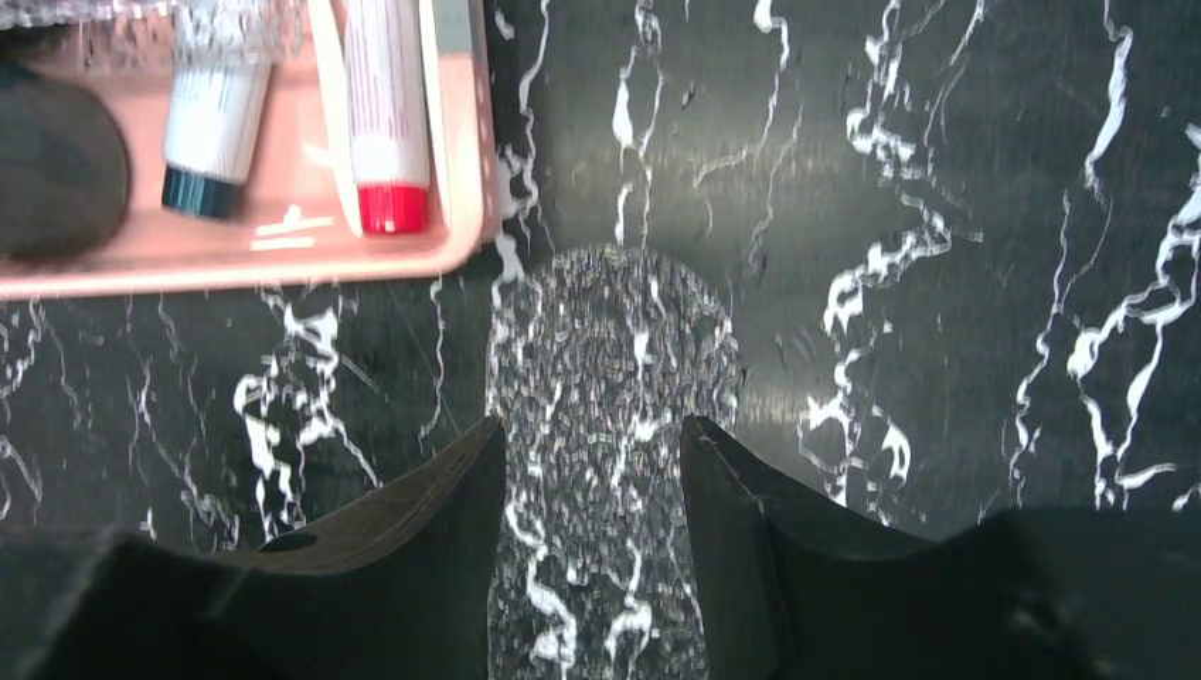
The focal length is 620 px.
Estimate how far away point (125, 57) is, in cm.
27.6
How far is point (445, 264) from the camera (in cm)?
19.9
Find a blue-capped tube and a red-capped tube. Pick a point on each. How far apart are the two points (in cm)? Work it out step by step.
Blue-capped tube: pixel (214, 115), depth ≈ 25.4 cm
Red-capped tube: pixel (385, 115), depth ≈ 24.5 cm
Difference across the image ≈ 7.6 cm
Depth difference = 25.4 - 24.5 = 0.9 cm
Straight-line distance = √(difference across the image² + depth difference²) = √(7.6² + 0.9²) = 7.7 cm
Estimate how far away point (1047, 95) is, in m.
0.248
